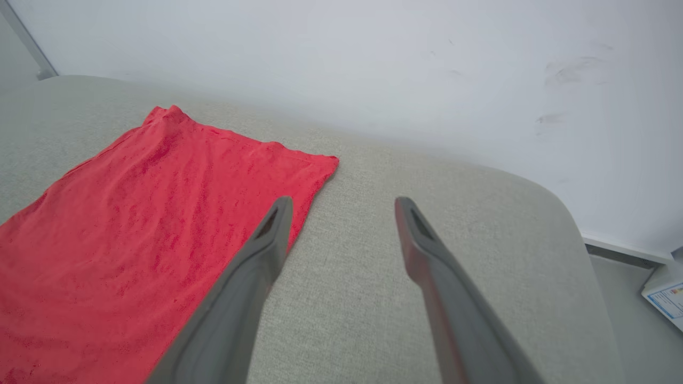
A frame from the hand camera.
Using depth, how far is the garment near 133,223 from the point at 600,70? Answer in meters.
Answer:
0.743 meters.
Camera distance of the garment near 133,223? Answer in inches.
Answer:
11.8 inches.
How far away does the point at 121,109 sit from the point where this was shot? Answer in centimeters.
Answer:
45.8 centimeters.
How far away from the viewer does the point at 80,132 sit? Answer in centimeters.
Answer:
40.5 centimeters.
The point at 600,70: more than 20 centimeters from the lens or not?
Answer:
Yep.
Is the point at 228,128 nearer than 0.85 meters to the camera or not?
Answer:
Yep.
